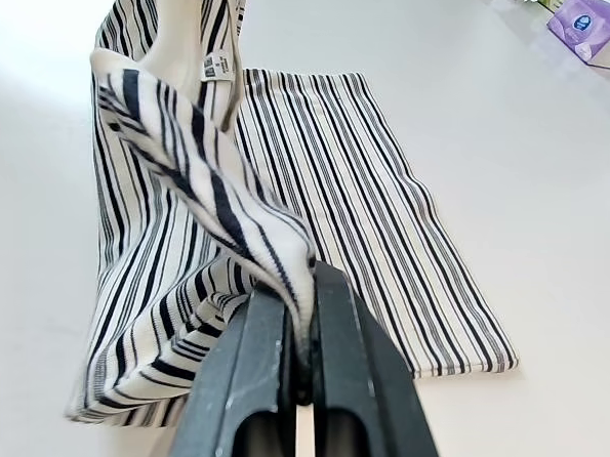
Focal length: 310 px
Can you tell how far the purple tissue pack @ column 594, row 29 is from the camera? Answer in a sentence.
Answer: The purple tissue pack @ column 594, row 29 has a depth from the camera of 53.7 cm.
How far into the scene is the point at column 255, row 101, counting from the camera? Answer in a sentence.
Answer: From the lens, the point at column 255, row 101 is about 31.4 cm away.
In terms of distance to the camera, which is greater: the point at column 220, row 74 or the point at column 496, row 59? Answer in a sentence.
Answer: Looking at the point at column 220, row 74 and the point at column 496, row 59, the one further back is the point at column 496, row 59.
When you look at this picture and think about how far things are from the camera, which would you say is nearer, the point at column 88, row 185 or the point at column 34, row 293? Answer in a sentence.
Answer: Out of the point at column 88, row 185 and the point at column 34, row 293, closest to the camera is the point at column 34, row 293.
